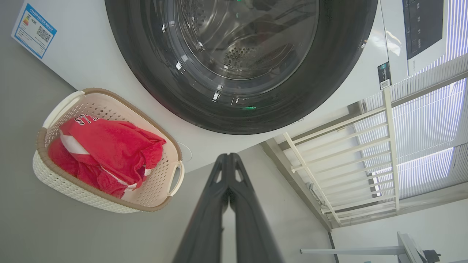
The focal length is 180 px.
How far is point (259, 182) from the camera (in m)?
1.309
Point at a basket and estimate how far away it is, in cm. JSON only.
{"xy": [96, 102], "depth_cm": 41.3}
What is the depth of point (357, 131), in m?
1.599
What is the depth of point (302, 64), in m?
0.372
